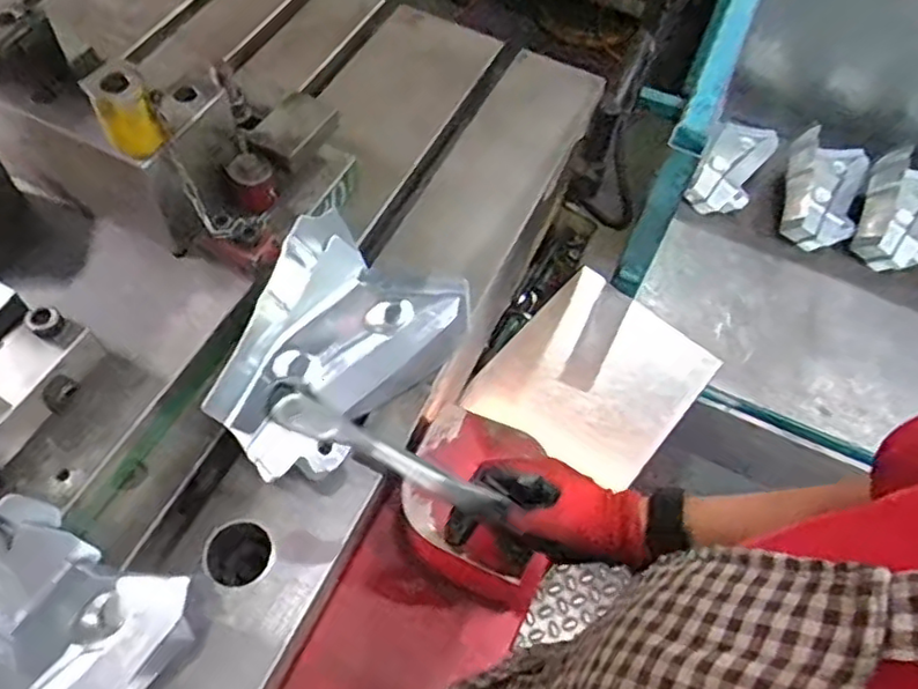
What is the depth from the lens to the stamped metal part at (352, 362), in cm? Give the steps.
Opposite edges: (382, 272), (267, 481)
Physical span parallel to the image plane: about 20.0 cm
Span in the image = sqrt((382 - 267)^2 + (481 - 272)^2) = 239 px
Focal length: about 710 px
Distance = focal length * physical span / span in the image = 710 * 20.0 / 239 = 59.4 cm
